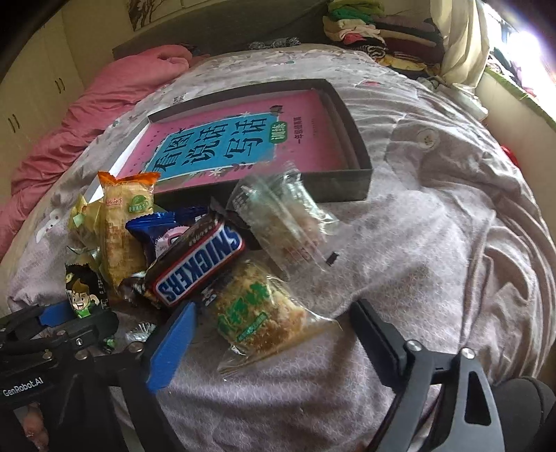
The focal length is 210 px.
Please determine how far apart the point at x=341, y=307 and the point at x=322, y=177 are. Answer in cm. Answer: Around 7.8cm.
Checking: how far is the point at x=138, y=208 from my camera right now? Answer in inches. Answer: Around 4.8in.
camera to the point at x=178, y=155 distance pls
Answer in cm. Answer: Around 22.1cm.
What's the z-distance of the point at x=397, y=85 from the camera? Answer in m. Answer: Around 0.329m.
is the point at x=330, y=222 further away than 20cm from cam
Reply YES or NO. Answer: NO.
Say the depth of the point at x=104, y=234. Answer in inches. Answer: Around 4.4in.
